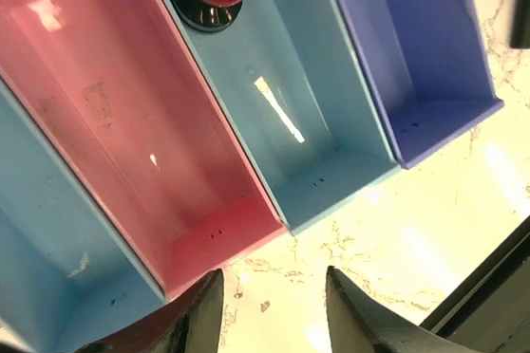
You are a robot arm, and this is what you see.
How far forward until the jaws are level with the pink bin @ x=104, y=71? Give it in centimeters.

13.3

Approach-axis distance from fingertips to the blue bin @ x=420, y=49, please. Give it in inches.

6.8

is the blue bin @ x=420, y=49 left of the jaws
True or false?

False

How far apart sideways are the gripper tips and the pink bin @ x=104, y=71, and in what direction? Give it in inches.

left 4.0

